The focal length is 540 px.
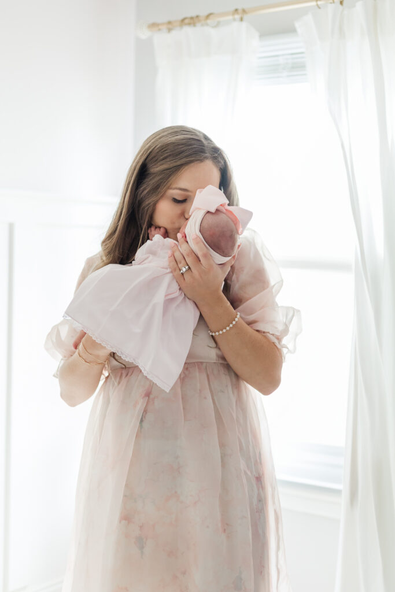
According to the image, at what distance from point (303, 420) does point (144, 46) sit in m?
1.61

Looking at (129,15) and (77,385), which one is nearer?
(77,385)

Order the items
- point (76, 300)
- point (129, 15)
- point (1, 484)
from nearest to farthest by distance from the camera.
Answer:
1. point (76, 300)
2. point (1, 484)
3. point (129, 15)

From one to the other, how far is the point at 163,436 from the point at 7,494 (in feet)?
3.11

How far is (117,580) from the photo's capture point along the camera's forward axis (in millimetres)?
1040

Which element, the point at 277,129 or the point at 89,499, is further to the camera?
the point at 277,129

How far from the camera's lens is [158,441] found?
1.08m

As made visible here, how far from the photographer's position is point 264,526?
44.2 inches

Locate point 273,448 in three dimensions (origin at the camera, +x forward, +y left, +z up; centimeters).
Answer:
(205, -29, -58)

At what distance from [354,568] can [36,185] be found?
5.30ft

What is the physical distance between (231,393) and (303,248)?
0.98 m

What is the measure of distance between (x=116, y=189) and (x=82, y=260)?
37 centimetres

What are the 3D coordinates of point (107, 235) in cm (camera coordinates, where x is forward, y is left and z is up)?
(132, 22, 15)

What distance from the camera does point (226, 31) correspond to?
1.92 m

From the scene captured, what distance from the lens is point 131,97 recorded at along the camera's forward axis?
7.34 ft

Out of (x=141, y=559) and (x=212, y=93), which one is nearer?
(x=141, y=559)

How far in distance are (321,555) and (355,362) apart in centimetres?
76

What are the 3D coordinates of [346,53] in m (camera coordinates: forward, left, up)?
(1.71, -0.47, 0.76)

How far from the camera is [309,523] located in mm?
1968

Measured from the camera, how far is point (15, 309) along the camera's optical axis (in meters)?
1.77

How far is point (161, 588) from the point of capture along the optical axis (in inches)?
40.6

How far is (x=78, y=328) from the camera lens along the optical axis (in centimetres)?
109

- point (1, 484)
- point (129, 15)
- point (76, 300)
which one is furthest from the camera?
point (129, 15)
